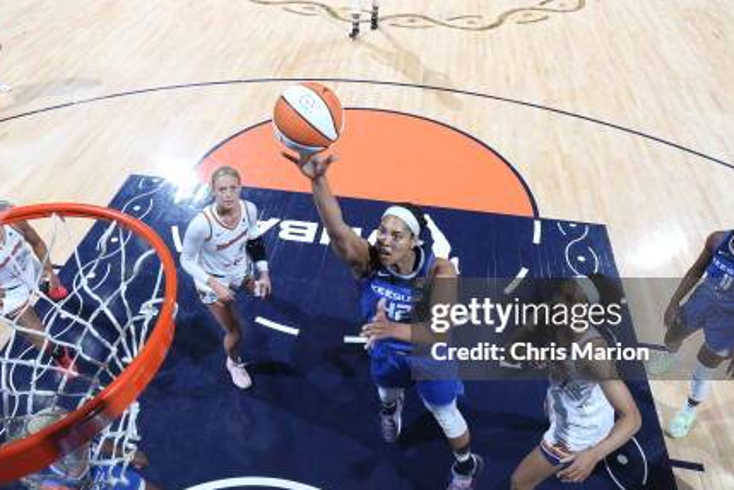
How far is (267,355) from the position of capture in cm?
441

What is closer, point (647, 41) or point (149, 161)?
point (149, 161)

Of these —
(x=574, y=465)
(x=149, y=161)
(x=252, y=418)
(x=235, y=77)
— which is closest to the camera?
(x=574, y=465)

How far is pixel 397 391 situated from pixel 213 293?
1.23 metres

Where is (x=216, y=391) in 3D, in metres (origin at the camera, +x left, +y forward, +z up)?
(1.02, 4.17, -0.99)

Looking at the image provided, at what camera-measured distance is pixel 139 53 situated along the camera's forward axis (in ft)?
26.4

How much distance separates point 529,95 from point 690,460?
4636 millimetres

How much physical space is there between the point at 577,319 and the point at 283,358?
7.58 ft

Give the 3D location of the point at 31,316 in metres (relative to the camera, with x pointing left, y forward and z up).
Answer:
(2.25, 4.00, -0.48)

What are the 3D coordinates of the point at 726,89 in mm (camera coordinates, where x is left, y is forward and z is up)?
(-4350, 7813, 1895)

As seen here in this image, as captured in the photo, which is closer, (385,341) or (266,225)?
(385,341)

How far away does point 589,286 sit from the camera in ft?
8.94

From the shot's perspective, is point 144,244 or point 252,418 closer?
point 252,418

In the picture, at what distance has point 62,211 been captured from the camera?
3.05 meters

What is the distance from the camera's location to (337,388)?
13.9 ft

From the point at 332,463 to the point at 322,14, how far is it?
7.27m

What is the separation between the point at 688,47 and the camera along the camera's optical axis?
877 centimetres

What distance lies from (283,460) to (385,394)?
2.53 ft

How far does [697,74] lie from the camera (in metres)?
8.12

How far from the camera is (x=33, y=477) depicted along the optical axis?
2542 millimetres

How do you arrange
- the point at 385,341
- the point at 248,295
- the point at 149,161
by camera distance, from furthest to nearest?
the point at 149,161 > the point at 248,295 > the point at 385,341

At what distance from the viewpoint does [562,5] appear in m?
9.80

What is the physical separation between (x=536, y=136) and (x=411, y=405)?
3745mm
